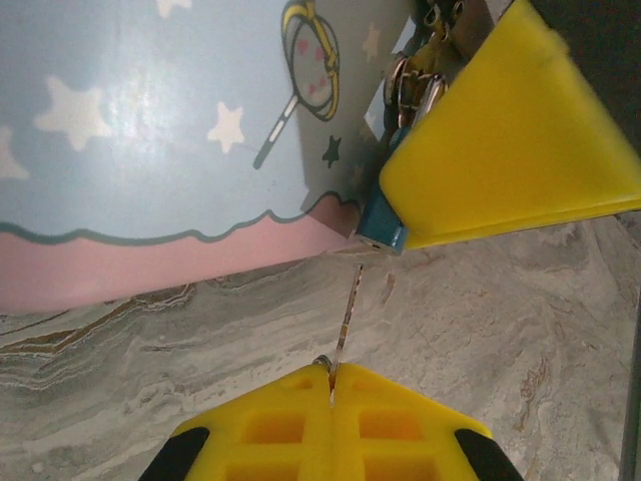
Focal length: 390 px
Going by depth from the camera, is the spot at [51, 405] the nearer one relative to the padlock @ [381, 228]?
no
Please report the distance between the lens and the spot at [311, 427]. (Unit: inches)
~2.5 in
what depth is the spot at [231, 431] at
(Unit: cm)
~6.4 cm
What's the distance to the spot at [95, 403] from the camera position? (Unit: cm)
~13.4 cm
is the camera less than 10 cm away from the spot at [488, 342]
no
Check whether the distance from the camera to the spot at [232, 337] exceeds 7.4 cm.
yes
